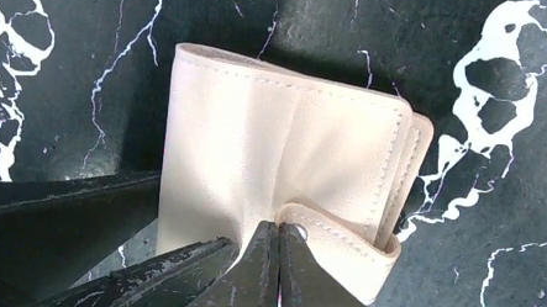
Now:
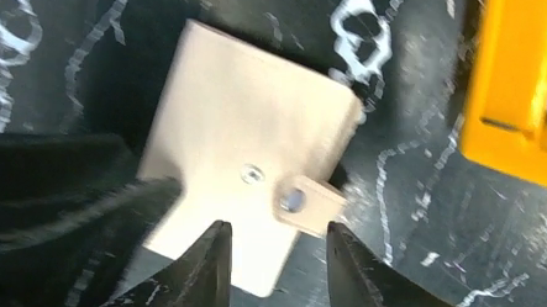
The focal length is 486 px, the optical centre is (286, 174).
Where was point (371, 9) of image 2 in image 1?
[514, 56]
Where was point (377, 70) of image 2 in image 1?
[506, 141]
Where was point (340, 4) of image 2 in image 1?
[470, 47]
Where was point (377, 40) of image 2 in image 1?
[514, 99]
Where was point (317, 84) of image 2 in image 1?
moved
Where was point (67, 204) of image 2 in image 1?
out of view
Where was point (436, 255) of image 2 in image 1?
out of view
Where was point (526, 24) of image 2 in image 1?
out of view
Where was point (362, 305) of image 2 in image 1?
on the gripper
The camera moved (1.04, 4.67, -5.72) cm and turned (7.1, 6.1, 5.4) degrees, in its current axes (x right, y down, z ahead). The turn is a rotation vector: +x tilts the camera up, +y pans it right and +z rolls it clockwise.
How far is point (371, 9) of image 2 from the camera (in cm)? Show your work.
Same point in image 1: (514, 56)
Lens distortion: small
Without the rotation = (514, 56) rotated by (-7.1, -6.1, -5.4) degrees = (441, 105)
Shift in y = 105 - 9 = 96 px
Pixels from centre = 105 - 174 = -69 px
Depth = (focal length · move down - pixels from centre · move ahead) / shift = (486 · 4.67 - (-69) · (-5.72)) / 96 = (2269.62 - 394.68) / 96 = 1874.94 / 96 = 19.5 cm
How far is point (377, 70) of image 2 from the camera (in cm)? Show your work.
Same point in image 1: (506, 141)
Lens distortion: small
Without the rotation = (506, 141) rotated by (-7.1, -6.1, -5.4) degrees = (445, 184)
Shift in y = 184 - 70 = 114 px
Pixels from centre = 184 - 174 = 10 px
Depth = (focal length · move down - pixels from centre · move ahead) / shift = (486 · 4.67 - 10 · (-5.72)) / 114 = (2269.62 - (-57.2)) / 114 = 2326.82 / 114 = 20.4 cm
